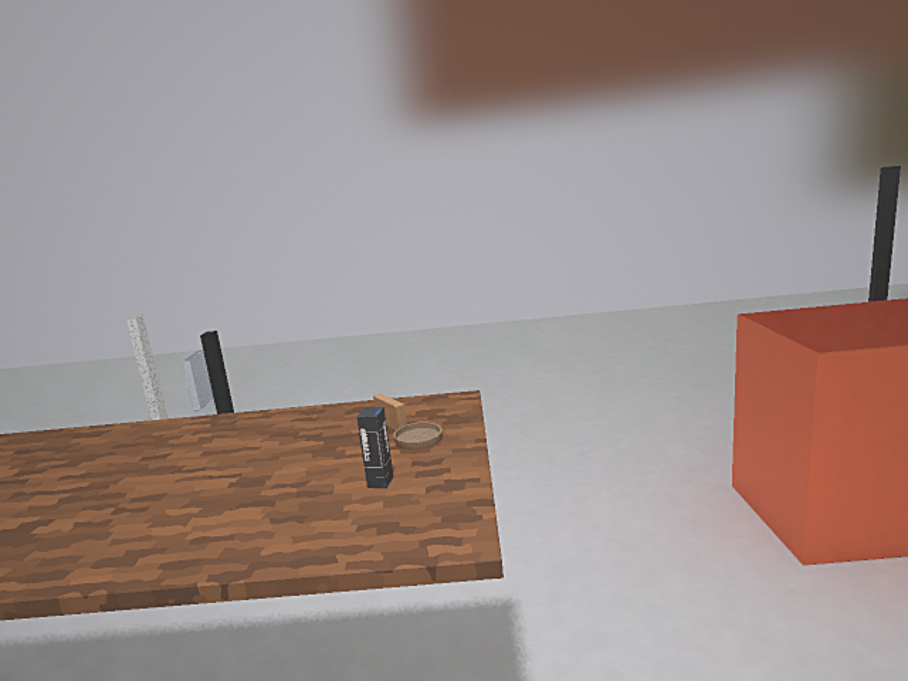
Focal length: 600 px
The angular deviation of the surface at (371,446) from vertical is 0°.
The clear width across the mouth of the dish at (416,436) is 8.6 centimeters.
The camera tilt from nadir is 75°.
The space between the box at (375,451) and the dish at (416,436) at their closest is 10.0 centimeters.
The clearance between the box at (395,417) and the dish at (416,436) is 1.0 centimeters.
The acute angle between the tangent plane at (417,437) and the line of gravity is 84°.
